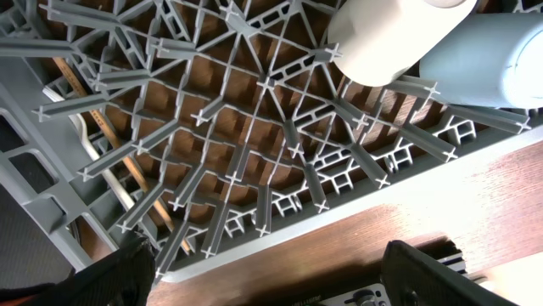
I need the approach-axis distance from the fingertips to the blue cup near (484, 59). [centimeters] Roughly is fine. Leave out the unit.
13
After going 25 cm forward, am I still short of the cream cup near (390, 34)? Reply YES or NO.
NO
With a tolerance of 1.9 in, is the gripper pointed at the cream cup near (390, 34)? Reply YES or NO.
NO
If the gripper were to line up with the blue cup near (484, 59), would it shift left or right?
right
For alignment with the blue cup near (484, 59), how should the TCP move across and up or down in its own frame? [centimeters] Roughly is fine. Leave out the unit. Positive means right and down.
15, -5
